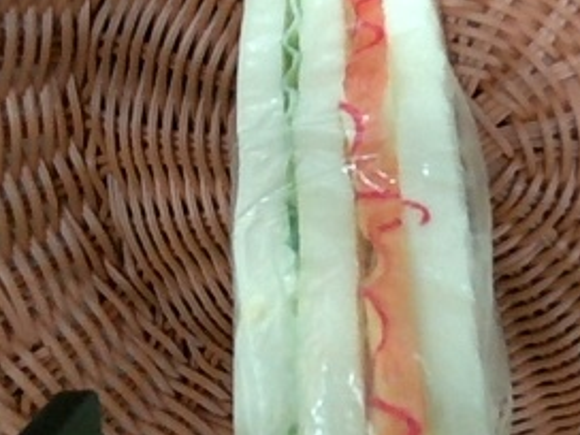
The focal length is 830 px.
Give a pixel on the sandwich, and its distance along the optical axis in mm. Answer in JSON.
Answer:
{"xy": [367, 261], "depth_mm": 167}

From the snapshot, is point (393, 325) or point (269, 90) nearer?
point (393, 325)

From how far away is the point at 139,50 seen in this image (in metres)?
0.25

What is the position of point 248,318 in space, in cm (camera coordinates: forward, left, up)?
(17.1, 0.8, -2.0)

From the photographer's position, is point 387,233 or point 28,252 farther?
point 28,252

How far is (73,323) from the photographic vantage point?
265 mm

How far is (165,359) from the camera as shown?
27.9cm

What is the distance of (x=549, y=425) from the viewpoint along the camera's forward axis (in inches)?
10.43

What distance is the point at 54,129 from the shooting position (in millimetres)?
257

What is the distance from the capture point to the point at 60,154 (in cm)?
26.1

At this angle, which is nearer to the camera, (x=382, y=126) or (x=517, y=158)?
(x=382, y=126)

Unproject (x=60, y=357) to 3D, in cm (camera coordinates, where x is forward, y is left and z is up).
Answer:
(25.9, 6.6, -4.0)

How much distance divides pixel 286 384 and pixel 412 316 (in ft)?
0.09

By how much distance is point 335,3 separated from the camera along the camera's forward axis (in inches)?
7.44

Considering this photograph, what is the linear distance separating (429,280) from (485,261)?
0.81 inches

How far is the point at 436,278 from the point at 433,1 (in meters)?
0.07

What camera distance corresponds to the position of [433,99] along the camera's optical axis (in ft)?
0.57
